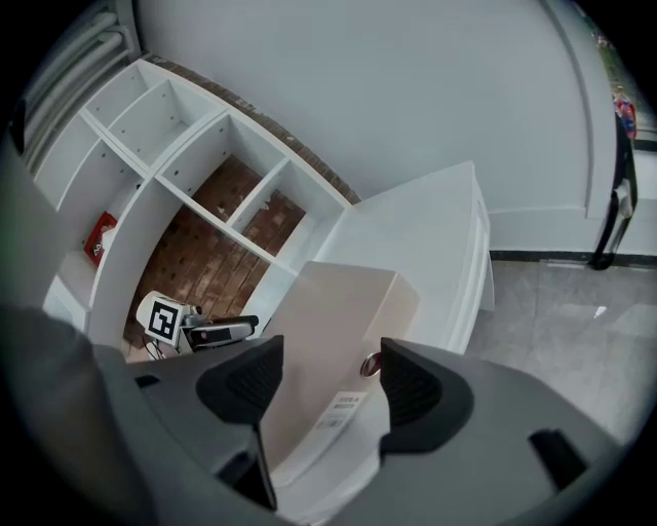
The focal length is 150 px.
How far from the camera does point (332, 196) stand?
1.554ft

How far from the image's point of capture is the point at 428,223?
220mm

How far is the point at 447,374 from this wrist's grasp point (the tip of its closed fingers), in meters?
0.08

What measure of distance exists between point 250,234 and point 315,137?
0.57 metres

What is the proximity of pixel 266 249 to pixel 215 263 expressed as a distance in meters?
0.23

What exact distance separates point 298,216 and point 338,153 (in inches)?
14.96

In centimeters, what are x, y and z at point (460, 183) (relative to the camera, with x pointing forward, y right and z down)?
(20.3, 22.0, -13.3)

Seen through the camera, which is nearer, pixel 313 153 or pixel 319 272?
pixel 319 272

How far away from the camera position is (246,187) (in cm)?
60.7

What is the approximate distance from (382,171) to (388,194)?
413 mm

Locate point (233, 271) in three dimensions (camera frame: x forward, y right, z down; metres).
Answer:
(0.594, -0.413, 0.045)

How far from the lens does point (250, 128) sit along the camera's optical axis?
336mm

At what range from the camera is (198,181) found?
417 mm

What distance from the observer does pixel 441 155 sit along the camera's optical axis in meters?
0.45

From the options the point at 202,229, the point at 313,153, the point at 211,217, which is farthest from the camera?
the point at 313,153

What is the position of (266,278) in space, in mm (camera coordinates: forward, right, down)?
(591, -258, 71)

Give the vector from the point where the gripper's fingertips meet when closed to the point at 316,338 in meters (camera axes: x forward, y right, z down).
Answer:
(0.064, -0.010, 0.038)

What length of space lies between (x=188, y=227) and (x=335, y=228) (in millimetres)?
596

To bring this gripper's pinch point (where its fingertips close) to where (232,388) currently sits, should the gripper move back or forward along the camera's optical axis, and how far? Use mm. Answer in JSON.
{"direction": "back", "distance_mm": 62}

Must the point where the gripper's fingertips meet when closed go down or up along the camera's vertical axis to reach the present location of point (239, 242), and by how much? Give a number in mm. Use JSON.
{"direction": "up", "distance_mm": 98}

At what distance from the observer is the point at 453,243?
171 millimetres

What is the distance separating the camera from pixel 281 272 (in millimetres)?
616

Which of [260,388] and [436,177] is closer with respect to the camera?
[260,388]

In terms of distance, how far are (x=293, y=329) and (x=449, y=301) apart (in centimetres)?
20.2

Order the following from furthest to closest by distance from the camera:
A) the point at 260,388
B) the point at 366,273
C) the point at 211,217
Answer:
the point at 211,217, the point at 366,273, the point at 260,388

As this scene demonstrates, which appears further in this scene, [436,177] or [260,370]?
[436,177]

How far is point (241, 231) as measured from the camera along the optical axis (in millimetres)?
492
